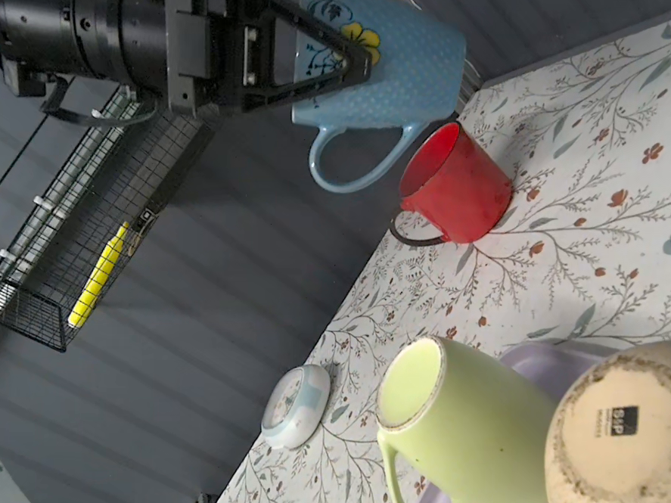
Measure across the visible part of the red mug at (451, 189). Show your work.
True size ~ 8.3 cm
Opposite edges: (423, 217), (488, 156)
Size in the image = sqrt((488 - 423)**2 + (217 - 156)**2) = 89 px
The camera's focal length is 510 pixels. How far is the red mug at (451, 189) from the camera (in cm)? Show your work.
Distance = focal length * true size / size in the image = 510 * 8.3 / 89 = 47.6 cm
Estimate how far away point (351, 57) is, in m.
0.29
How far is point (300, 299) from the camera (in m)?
0.79
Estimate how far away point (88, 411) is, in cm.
71.1
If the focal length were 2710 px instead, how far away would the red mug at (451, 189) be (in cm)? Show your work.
Distance = focal length * true size / size in the image = 2710 * 8.3 / 89 = 252.7 cm
